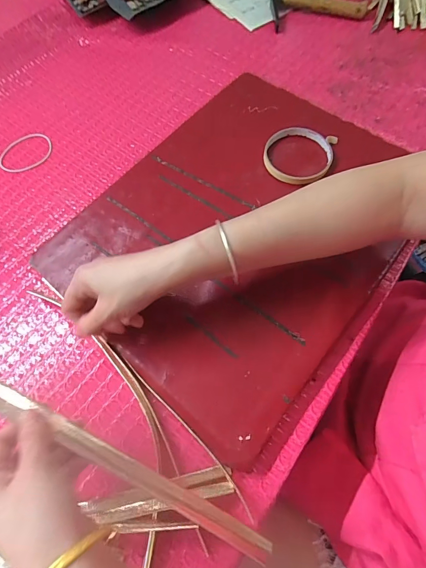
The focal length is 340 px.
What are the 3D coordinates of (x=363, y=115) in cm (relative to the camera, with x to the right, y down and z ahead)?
(20.6, -23.1, 47.0)

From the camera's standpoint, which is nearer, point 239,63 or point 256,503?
point 256,503

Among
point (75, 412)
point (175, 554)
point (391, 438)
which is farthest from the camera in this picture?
point (391, 438)

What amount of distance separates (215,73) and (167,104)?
10.0cm

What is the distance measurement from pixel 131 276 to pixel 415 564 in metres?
0.392

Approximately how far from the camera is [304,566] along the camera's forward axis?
0.388 m

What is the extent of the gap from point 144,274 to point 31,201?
264 millimetres

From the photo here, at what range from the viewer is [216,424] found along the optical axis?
30.0 centimetres

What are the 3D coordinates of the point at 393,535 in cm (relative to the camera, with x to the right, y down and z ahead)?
(18.3, 25.6, 35.3)

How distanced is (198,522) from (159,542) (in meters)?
0.045

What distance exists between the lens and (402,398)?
1.204 ft

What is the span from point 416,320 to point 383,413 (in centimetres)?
14.3

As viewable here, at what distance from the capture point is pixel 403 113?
46.7cm

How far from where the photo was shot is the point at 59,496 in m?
0.196

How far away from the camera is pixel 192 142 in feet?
1.411

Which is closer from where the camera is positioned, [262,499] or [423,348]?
[262,499]

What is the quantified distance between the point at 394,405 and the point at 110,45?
67.0 centimetres

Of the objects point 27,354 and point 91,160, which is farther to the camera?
point 91,160

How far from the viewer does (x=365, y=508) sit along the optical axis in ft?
1.201

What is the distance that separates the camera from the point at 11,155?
18.34 inches

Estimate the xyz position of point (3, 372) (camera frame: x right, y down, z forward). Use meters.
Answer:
(-0.213, 0.090, 0.343)

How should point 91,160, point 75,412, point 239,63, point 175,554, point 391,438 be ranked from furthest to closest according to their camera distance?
point 239,63 > point 91,160 > point 391,438 > point 75,412 > point 175,554

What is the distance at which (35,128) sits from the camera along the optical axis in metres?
0.490
